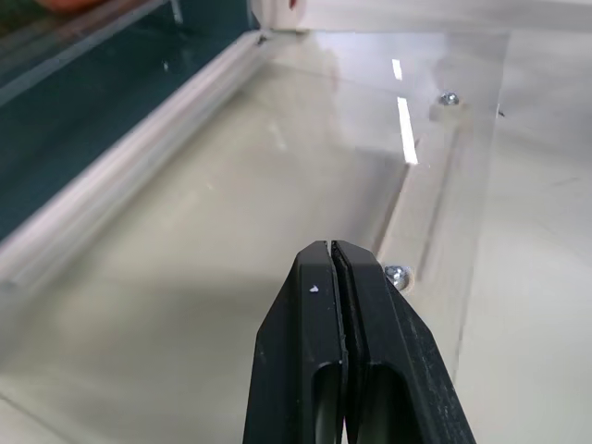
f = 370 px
What depth does the camera see pixel 339,70 at? Report lengths in m.
0.278
How far into the scene is pixel 156,233, counting from the camera? Report lengths in m.
0.179
what is distance of pixel 194,178 to the camera
Report lengths in m.
0.204
Guess how far pixel 249,110 is from the lens. Report lengths in m.
0.244
For pixel 215,169 and pixel 29,411, whose distance to the camera is larger?
pixel 215,169
